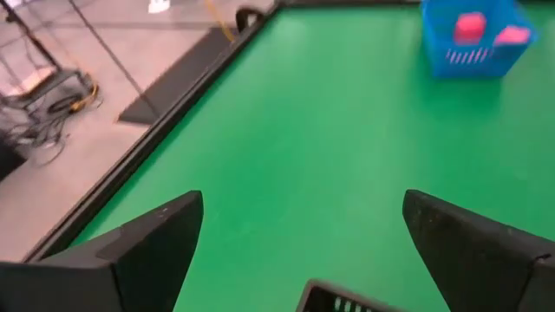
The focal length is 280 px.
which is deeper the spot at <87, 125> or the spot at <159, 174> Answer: Between the spot at <159, 174> and the spot at <87, 125>, the one that lies farther from the camera is the spot at <87, 125>.
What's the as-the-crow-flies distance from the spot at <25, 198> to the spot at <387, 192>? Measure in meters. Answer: The spot at <387, 192> lies at a distance from the spot at <25, 198> of about 2.16 m.
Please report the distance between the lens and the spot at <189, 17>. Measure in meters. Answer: Looking through the camera, the spot at <189, 17> is about 3.21 m away.
